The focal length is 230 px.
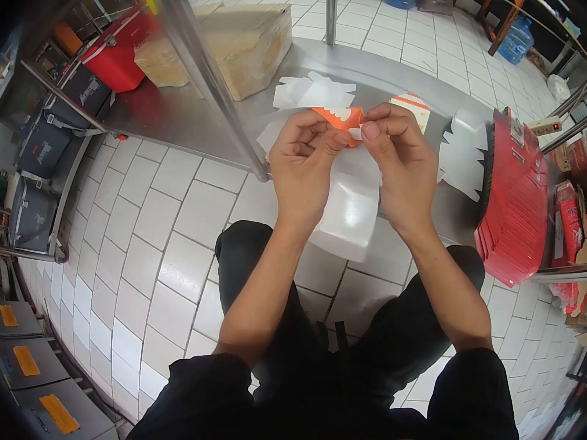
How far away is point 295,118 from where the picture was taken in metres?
0.20

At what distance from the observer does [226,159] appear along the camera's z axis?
586 mm

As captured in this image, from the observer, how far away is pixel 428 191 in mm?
183

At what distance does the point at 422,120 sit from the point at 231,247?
0.54 m

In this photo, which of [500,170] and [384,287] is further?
[384,287]

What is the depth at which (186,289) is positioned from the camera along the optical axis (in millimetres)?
702

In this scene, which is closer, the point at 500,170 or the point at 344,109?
the point at 344,109

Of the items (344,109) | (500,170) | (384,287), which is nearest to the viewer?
(344,109)

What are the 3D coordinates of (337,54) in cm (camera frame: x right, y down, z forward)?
(15.6, -62.6, 67.3)

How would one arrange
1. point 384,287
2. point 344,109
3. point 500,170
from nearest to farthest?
point 344,109, point 500,170, point 384,287

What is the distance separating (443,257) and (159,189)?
923mm

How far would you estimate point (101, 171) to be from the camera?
0.86m

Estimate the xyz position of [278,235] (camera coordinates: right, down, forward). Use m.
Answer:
(-0.016, 0.017, 0.246)

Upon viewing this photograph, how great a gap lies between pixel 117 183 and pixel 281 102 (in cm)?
85.4

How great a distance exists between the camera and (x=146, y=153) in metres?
0.83

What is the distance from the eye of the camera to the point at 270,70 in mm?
603

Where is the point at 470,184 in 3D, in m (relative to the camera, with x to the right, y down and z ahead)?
(0.513, -0.102, 0.502)

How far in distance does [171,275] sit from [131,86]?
0.83 metres

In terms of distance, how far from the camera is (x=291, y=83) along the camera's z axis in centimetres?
61.0

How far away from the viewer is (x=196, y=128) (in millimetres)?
608

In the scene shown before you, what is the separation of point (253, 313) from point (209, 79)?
12.46 inches

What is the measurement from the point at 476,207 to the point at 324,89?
0.57 metres
